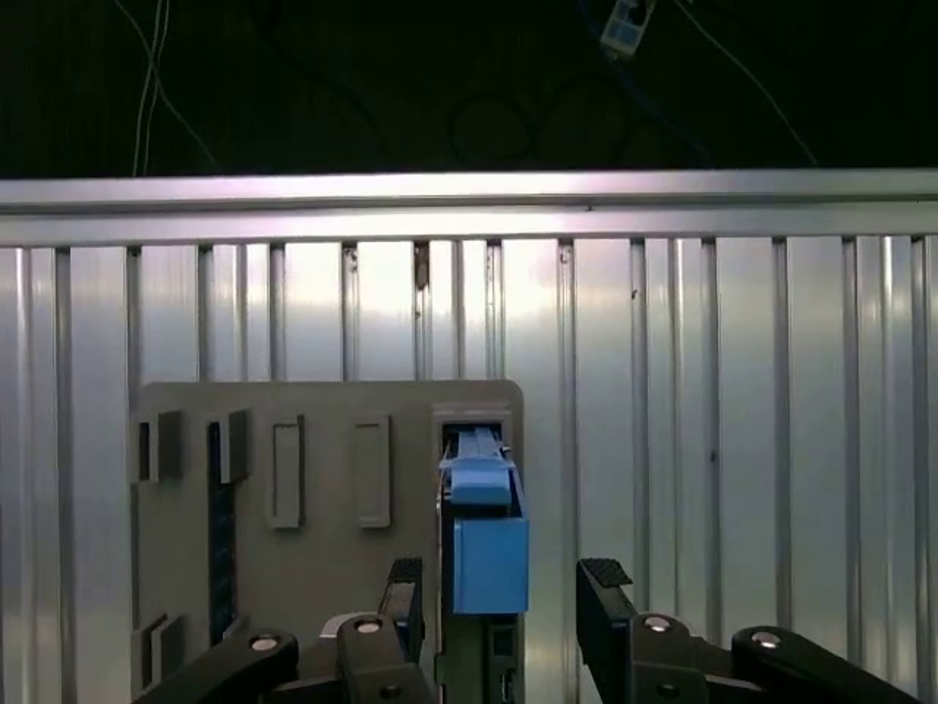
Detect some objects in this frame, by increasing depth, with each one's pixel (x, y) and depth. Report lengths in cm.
- blue plastic connector: [487, 499], 15.6 cm
- gray plastic panel: [336, 483], 31.1 cm

